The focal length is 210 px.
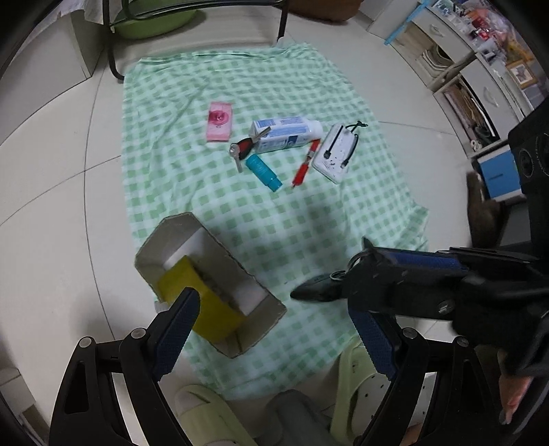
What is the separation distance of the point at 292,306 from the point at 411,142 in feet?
1.926

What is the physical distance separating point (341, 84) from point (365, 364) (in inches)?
25.41

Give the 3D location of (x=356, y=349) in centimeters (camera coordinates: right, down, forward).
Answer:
(14.8, 21.2, 31.8)

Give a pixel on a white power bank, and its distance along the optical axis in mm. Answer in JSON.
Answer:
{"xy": [338, 152], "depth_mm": 381}

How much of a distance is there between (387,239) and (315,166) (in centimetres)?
21.3

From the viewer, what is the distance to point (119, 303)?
251 millimetres

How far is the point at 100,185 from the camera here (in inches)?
10.54

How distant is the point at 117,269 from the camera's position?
0.851 ft

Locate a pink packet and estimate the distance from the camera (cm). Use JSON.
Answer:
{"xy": [219, 122], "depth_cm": 32.4}

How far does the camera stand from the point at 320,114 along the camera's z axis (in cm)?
40.8

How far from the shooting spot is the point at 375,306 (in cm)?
6.7

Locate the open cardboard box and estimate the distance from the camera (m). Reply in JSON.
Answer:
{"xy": [164, 240], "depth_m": 0.227}

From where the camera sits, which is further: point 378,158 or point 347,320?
point 378,158

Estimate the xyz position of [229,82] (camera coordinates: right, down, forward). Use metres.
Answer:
(-0.097, -0.320, 0.361)

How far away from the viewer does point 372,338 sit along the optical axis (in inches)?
3.03

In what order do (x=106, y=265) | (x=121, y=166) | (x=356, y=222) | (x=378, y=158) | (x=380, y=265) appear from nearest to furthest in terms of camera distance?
1. (x=380, y=265)
2. (x=106, y=265)
3. (x=121, y=166)
4. (x=356, y=222)
5. (x=378, y=158)

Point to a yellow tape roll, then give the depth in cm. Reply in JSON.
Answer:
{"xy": [214, 314], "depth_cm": 19.4}

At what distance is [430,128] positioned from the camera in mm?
578

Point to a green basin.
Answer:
[154, 24]

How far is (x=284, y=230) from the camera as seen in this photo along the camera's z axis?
0.337 meters

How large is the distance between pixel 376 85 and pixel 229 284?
2.426ft

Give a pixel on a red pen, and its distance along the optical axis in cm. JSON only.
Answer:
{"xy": [304, 168], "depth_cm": 36.2}

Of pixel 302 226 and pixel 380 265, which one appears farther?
pixel 302 226
